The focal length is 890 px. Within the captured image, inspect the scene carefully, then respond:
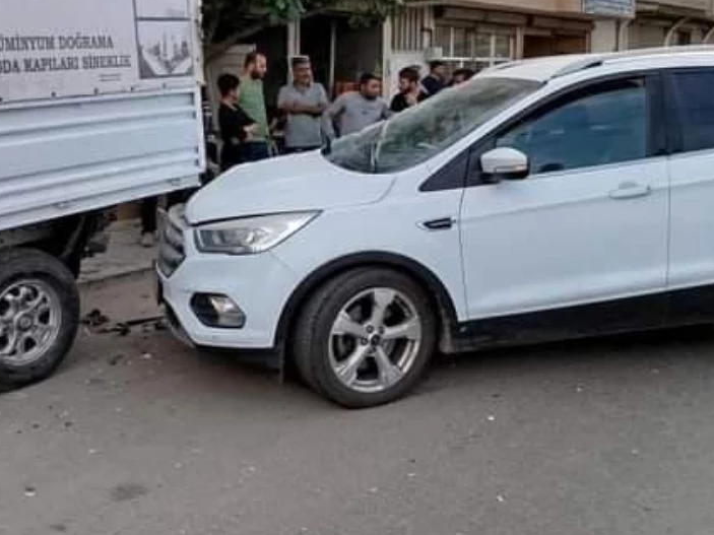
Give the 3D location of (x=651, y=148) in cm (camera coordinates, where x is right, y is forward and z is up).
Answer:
(159, 482, 64)

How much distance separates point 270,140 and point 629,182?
4.98 meters

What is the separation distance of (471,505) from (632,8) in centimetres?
1900

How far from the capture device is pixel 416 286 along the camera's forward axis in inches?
180

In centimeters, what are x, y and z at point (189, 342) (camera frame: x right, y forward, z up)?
(-88, 467, -39)

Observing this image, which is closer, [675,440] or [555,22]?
[675,440]

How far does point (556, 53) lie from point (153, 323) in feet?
57.1

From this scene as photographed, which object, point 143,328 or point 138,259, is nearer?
point 143,328

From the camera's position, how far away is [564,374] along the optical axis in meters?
5.08

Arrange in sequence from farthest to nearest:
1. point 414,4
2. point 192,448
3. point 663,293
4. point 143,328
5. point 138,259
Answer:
point 414,4, point 138,259, point 143,328, point 663,293, point 192,448

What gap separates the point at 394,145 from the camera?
5.02m

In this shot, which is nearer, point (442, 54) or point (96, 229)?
point (96, 229)

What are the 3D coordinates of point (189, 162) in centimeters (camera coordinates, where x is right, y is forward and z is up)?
(-109, 574, 68)

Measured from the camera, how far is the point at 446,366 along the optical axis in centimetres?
517

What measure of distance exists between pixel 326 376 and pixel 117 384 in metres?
1.30

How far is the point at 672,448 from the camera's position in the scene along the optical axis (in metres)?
4.14

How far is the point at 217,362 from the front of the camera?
5226mm

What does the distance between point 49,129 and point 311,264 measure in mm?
1686

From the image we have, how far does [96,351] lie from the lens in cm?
552

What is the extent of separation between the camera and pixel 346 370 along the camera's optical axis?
4.48 m

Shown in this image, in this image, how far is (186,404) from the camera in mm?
4663

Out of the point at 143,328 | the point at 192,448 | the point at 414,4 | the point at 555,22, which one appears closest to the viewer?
the point at 192,448

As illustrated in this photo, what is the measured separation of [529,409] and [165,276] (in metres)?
2.06
